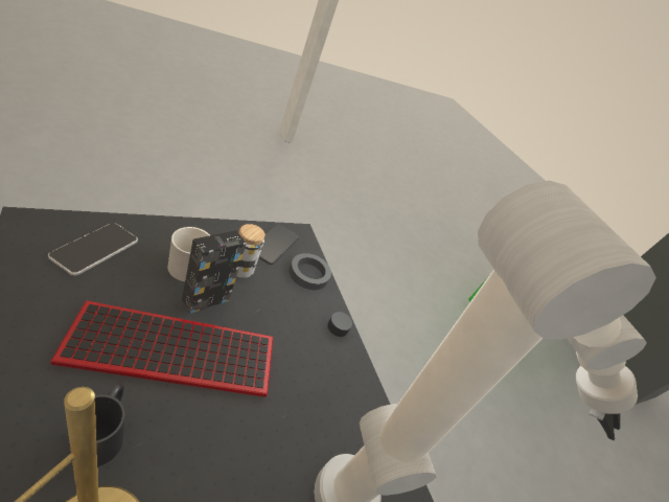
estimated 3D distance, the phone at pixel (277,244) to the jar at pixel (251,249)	18.8 centimeters
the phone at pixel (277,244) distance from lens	104.8 centimeters
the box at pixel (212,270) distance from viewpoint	75.2 centimeters
